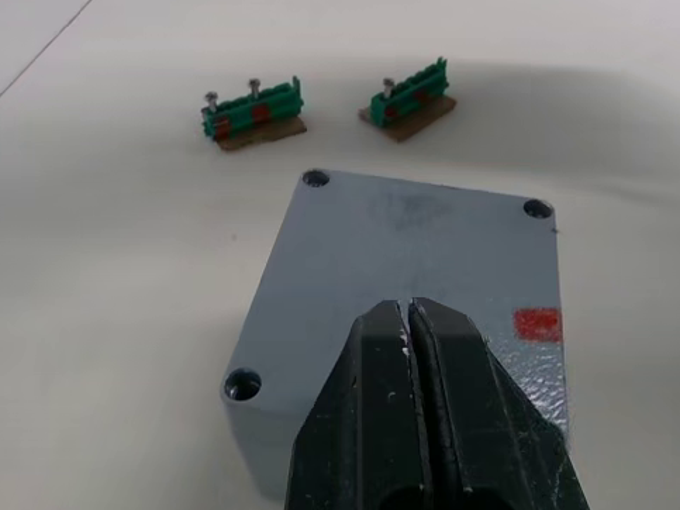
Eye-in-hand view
The point at (375, 106) lies at a distance from the flat grey lid seen at (407, 240) of about 0.130 m.
The point at (111, 19) and the flat grey lid seen at (407, 240) differ in depth, and the closer of them is the flat grey lid seen at (407, 240).
The distance from the camera to the point at (576, 485) is 0.058 m.
